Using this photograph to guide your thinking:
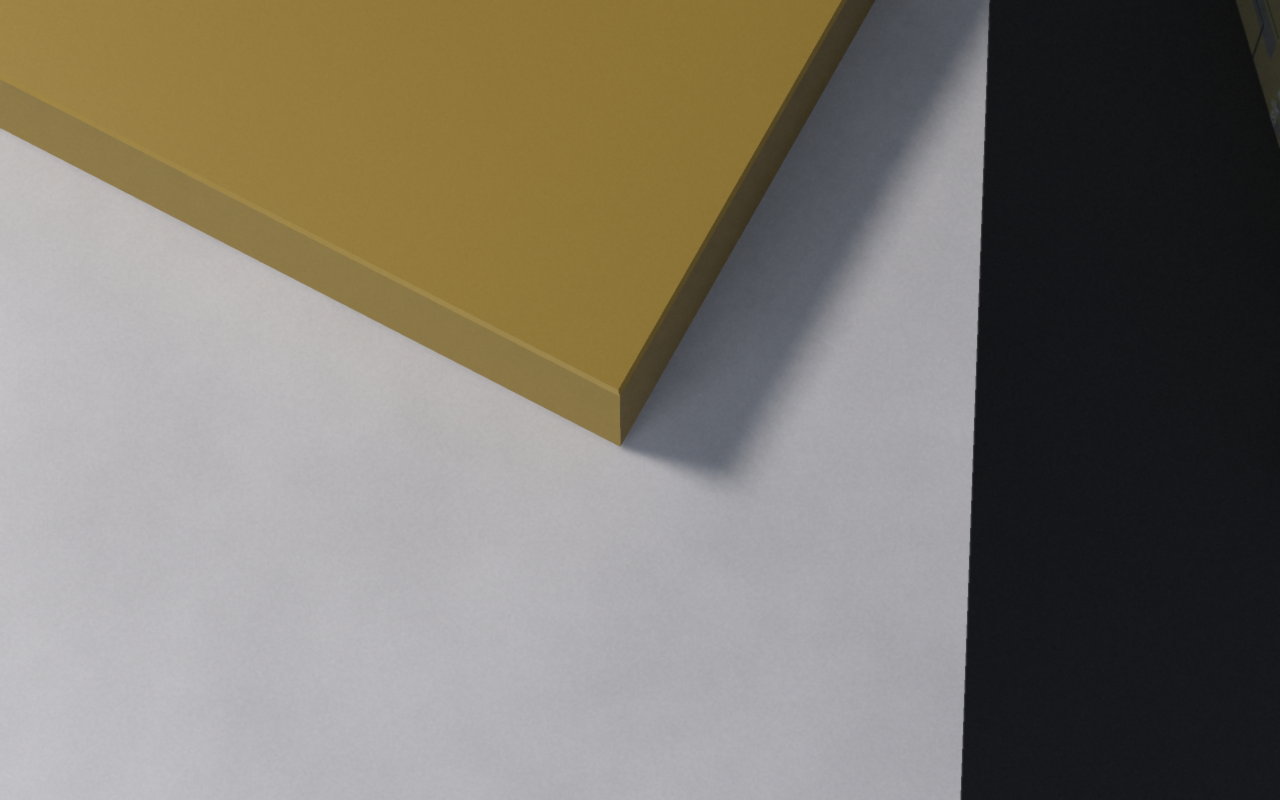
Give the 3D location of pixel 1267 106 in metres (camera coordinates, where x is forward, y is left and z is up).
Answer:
(1.324, -0.190, 0.089)

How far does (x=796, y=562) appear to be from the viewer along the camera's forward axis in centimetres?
86.7

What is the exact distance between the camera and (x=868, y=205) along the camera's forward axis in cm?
89.2

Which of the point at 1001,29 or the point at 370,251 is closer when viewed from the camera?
the point at 370,251

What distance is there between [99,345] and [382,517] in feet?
0.22

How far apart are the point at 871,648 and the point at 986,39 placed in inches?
5.25

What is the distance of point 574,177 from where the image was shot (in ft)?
2.82

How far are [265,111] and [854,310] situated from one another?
0.13m

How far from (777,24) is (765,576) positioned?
4.33 inches

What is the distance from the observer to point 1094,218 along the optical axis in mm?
1314

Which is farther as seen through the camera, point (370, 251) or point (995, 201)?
point (995, 201)

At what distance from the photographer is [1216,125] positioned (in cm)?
132.3

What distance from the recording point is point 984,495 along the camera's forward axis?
1.28 metres

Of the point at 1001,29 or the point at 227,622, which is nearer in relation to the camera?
the point at 227,622

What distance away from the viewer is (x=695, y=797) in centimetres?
85.2

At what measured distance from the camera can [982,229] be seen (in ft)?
4.31

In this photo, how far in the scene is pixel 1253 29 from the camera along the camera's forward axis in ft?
4.33

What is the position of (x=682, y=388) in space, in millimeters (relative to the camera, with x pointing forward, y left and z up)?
(879, -9, 2)

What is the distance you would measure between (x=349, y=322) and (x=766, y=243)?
0.09 meters

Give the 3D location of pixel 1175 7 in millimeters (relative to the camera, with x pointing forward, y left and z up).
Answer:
(1336, -164, 120)

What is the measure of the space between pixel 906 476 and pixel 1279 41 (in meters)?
0.46
